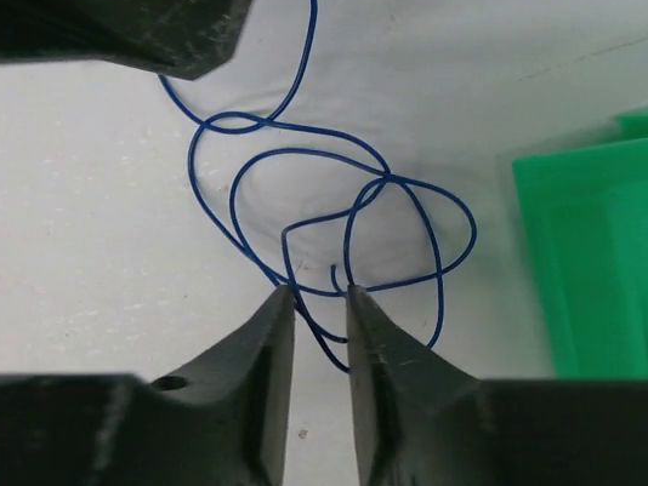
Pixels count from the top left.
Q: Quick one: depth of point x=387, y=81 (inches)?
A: 6.6
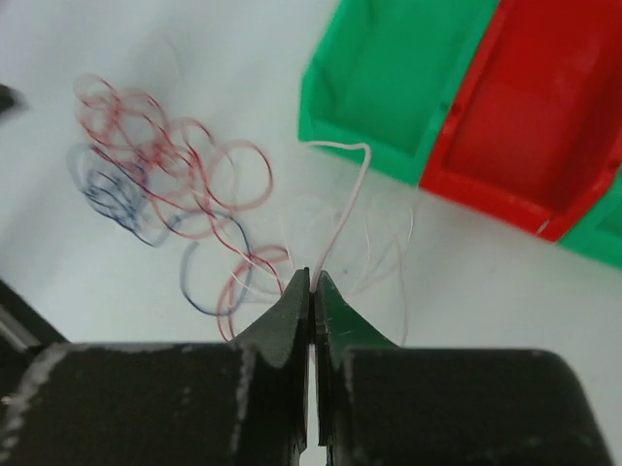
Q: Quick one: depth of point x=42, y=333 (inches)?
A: 17.4
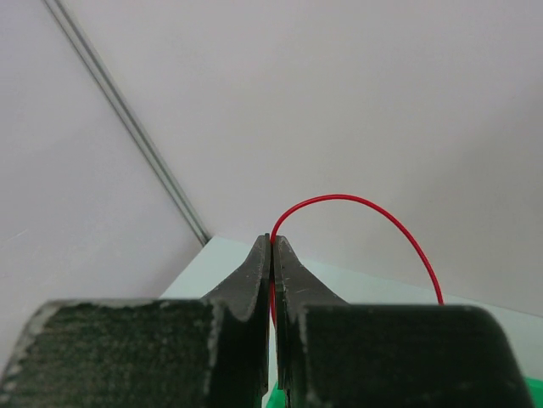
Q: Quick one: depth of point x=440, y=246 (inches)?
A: 21.1
